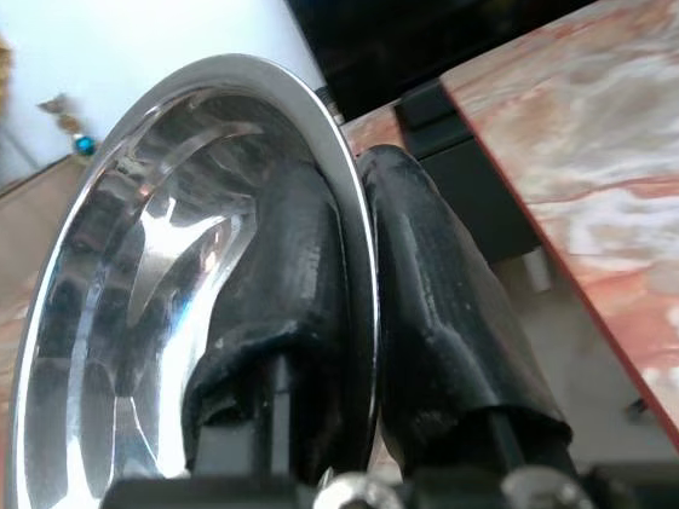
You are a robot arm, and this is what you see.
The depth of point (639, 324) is 25 centimetres.
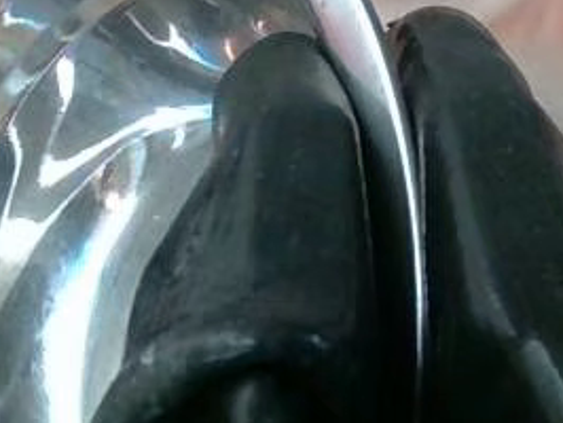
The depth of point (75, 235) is 18 centimetres.
